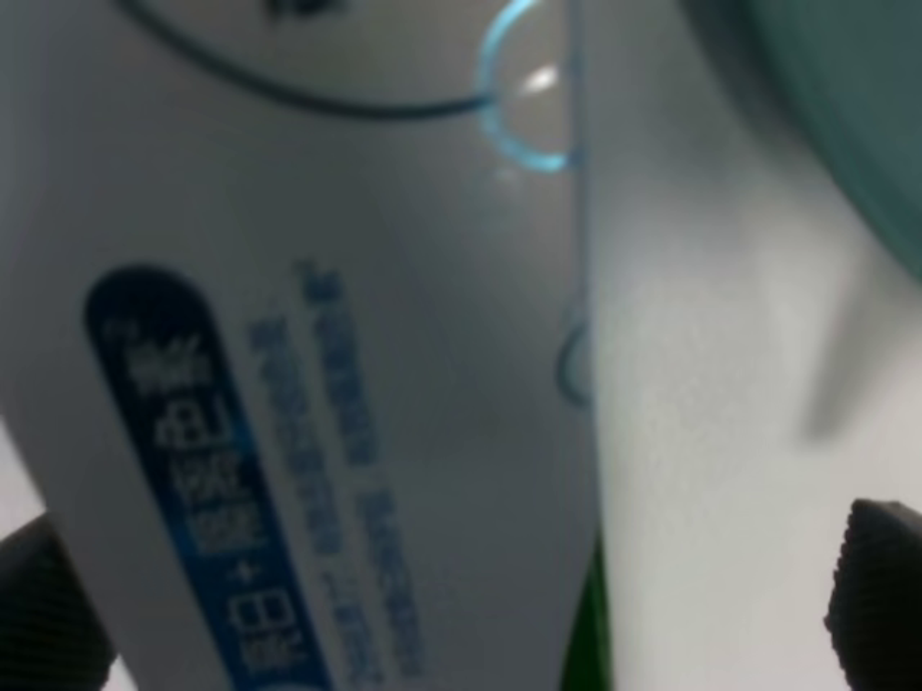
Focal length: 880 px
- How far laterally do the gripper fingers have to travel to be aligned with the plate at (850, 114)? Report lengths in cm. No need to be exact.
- 5cm right
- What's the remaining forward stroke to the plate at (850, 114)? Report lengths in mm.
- around 17mm
